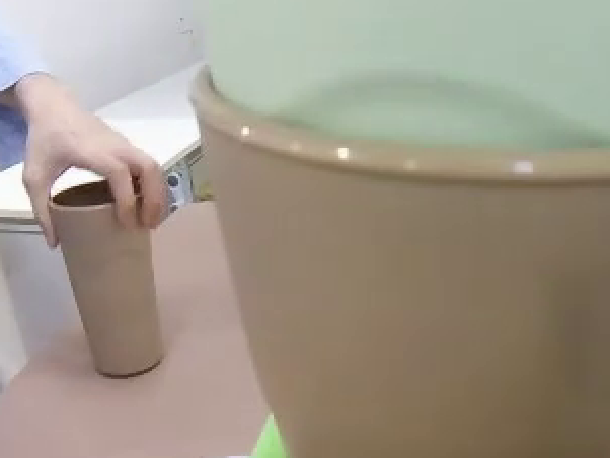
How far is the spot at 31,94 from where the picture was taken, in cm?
Estimated at 60 centimeters.
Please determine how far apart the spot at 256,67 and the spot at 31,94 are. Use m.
Around 0.58 meters.
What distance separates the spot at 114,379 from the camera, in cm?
Approximately 65 centimeters.
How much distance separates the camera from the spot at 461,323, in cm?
It's 7 centimeters away.
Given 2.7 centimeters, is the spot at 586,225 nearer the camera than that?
no
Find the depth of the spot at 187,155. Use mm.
1435 millimeters from the camera.
